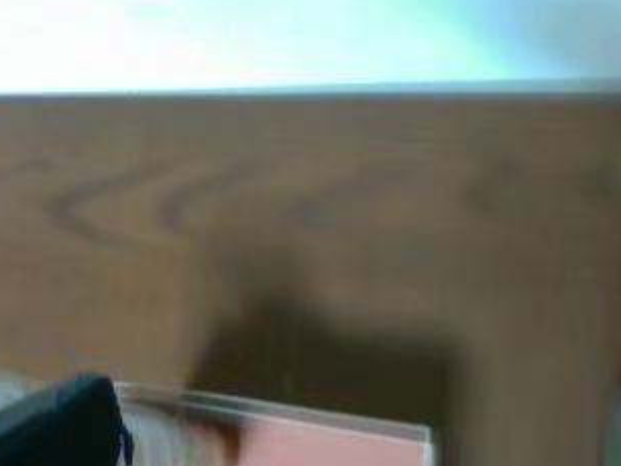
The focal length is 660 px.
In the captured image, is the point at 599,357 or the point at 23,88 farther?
the point at 23,88

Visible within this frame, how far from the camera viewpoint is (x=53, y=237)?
1.851 feet

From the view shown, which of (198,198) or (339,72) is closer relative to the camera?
(339,72)

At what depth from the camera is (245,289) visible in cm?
51.1

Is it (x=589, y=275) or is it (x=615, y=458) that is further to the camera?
(x=589, y=275)

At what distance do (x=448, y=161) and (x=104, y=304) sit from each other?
28.2 centimetres

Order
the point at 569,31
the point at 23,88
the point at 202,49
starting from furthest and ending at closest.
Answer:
the point at 23,88 > the point at 202,49 > the point at 569,31

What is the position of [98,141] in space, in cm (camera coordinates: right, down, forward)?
(-17.1, -7.7, 58.2)

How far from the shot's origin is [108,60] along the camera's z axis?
0.509 meters

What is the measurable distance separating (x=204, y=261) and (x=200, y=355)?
7.0 cm

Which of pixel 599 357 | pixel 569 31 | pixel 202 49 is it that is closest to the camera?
pixel 569 31

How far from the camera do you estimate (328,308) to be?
0.492 m

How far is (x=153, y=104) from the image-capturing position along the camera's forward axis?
581 millimetres

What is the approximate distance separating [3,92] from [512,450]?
49.1 centimetres

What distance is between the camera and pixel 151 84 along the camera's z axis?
1.772ft

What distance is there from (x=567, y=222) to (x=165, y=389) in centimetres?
31.4

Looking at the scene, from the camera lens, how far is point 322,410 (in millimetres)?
471

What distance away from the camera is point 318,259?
50.5 centimetres

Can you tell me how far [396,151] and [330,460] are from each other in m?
0.231

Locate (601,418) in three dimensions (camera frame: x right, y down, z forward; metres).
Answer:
(0.194, 0.125, 0.423)

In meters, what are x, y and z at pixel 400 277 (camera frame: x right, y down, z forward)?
(0.067, 0.033, 0.486)

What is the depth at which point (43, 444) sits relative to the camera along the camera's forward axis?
0.293ft

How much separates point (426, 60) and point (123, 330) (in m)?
0.298
